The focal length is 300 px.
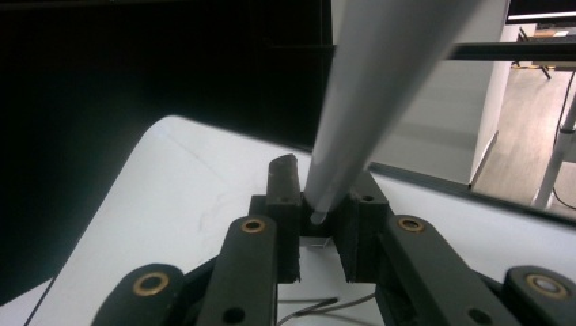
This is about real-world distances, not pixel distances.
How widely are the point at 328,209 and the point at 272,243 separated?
0.025 meters

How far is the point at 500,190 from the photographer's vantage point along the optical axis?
1.417 metres

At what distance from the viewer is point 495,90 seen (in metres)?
1.343

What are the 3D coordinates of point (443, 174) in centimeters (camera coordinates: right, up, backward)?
(76.6, -5.9, -144.3)

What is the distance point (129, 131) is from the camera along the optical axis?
0.828 metres

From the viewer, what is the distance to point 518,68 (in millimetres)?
3078

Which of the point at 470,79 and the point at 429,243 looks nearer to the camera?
the point at 429,243

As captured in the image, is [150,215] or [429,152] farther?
[429,152]

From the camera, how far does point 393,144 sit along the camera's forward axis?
1.530 metres

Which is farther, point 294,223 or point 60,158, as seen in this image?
point 60,158

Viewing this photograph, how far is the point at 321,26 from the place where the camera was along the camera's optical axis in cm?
116.2

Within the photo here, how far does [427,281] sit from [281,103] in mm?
1215

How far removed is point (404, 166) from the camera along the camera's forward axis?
1.542m

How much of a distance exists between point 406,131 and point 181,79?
1.077 meters

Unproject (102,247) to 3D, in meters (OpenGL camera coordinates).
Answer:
(-0.120, -0.056, -0.191)

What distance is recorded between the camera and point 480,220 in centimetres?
9.2

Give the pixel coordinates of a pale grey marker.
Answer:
(381, 88)
